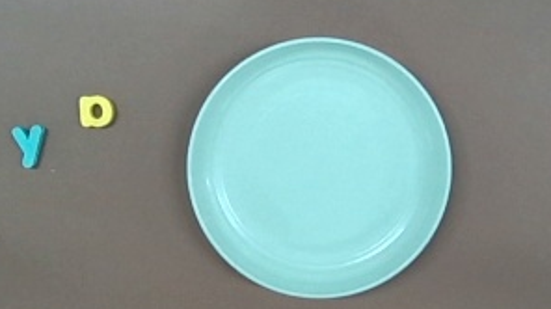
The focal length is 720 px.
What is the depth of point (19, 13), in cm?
55.2
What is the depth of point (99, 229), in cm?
58.0
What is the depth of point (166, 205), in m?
0.58
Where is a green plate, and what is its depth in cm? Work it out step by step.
Pixel: (319, 168)
Edge pixels: (187, 168), (453, 168)
Apparent size = 453 - 187 = 266 px
Actual size: about 20.0 cm
Depth = focal length * actual size / apparent size = 720 * 20.0 / 266 = 54.1 cm
